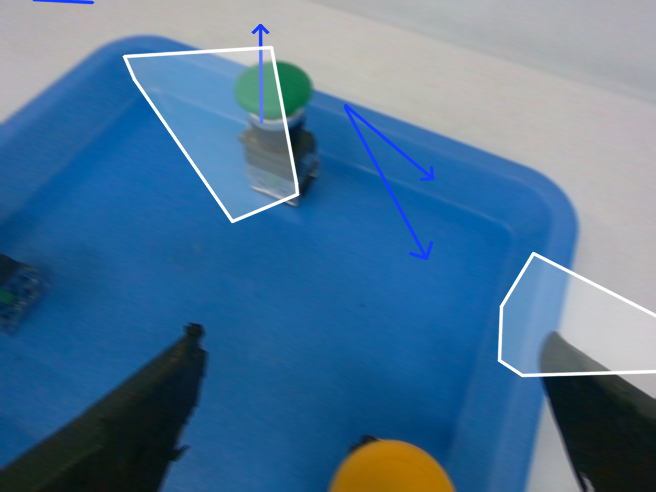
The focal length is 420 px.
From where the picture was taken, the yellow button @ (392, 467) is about 11.8 cm away.
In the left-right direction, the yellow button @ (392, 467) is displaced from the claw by 0.7 cm to the right.
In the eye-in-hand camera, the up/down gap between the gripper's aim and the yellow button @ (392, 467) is 4.0 cm down.
